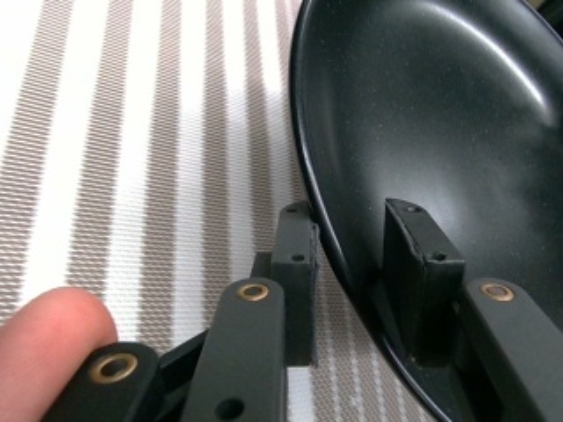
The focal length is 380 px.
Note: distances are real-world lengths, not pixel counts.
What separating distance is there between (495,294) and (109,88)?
15.9 centimetres

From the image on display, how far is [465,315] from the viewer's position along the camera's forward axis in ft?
0.22

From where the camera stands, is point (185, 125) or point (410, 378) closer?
point (410, 378)

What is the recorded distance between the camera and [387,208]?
101 mm

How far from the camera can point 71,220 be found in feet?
0.45

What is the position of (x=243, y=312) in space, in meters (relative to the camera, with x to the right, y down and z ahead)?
(-0.006, 0.017, 0.066)

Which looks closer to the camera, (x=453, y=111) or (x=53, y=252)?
(x=53, y=252)

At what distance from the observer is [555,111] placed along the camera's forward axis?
0.647ft

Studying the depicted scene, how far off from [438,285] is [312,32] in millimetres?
87

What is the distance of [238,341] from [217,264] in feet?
0.33

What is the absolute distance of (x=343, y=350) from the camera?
0.17 metres

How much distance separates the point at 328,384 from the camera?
160 mm

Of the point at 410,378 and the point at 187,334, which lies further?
the point at 187,334

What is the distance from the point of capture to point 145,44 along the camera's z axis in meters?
0.18

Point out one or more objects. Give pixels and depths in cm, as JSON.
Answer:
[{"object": "pan", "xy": [489, 159], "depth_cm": 18.2}]

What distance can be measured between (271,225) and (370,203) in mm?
57

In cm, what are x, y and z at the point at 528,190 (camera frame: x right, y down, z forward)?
(12.6, -1.0, 18.3)

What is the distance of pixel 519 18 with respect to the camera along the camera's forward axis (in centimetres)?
19.0
